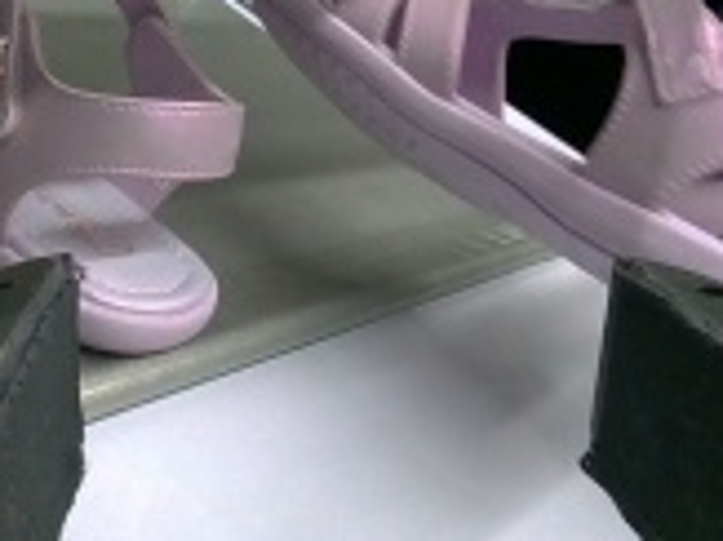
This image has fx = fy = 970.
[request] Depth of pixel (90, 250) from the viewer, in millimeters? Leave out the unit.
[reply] 230
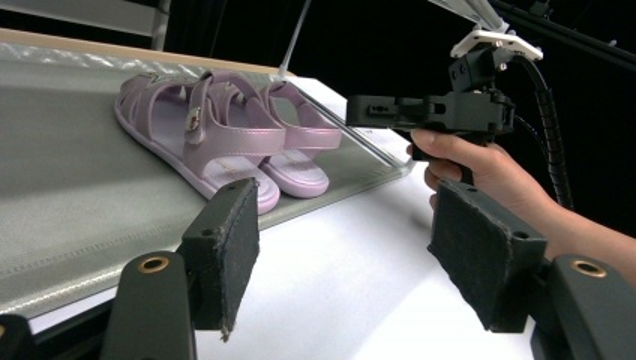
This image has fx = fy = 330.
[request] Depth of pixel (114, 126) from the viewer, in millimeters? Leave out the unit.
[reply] 253
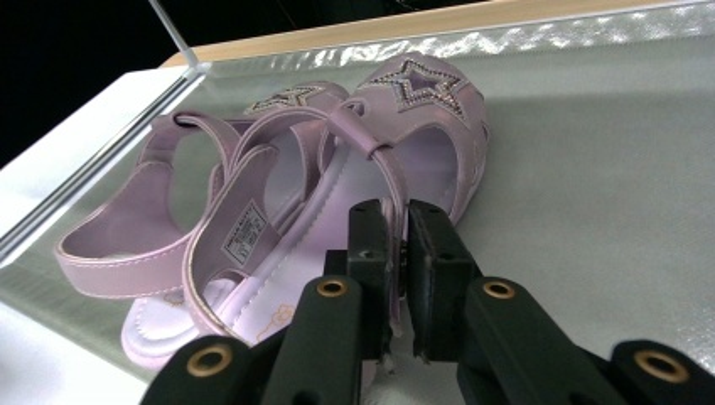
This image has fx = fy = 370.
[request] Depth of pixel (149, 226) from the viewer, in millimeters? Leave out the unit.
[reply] 163
